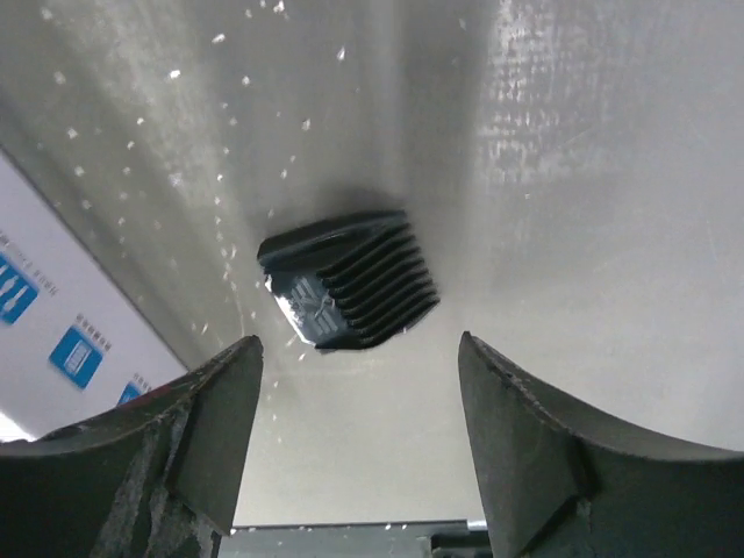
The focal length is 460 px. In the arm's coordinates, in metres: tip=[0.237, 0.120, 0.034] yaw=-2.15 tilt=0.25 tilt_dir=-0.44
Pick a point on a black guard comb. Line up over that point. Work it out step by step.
Black guard comb: pixel (349, 279)
Going straight down, the gripper lands at: (361, 329)
Error right in the picture: about -0.004 m
Error up in the picture: about 0.020 m
Picture right, in the arm's axes = (cos(yaw), sin(yaw)) = (cos(-2.15), sin(-2.15)) = (-0.547, -0.837)
Picture up, in the arm's axes = (-sin(yaw), cos(yaw)) = (0.837, -0.547)
Move = error right * picture right + error up * picture up = -0.004 * (-0.547, -0.837) + 0.020 * (0.837, -0.547) = (0.019, -0.008) m
New position = tip + move = (0.237, 0.120) + (0.019, -0.008) = (0.256, 0.112) m
Length of the move = sqrt(0.019^2 + (-0.008)^2) = 0.021 m
Lined up already (within 0.02 m)? 0.021 >= 0.02, so no
